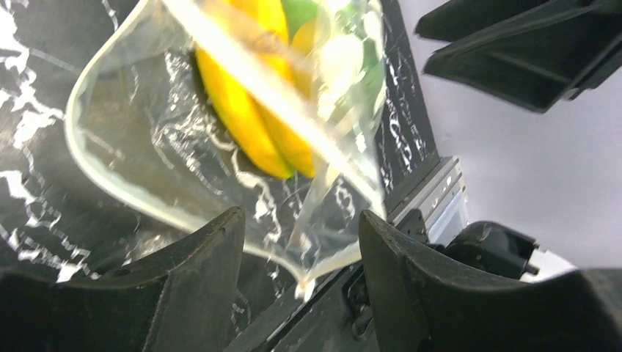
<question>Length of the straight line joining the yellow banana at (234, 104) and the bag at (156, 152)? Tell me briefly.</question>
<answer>Just about 0.063 m.</answer>
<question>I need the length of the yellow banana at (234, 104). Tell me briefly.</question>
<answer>About 0.118 m, I think.</answer>
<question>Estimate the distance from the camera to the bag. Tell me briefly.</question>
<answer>That's 0.215 m.</answer>
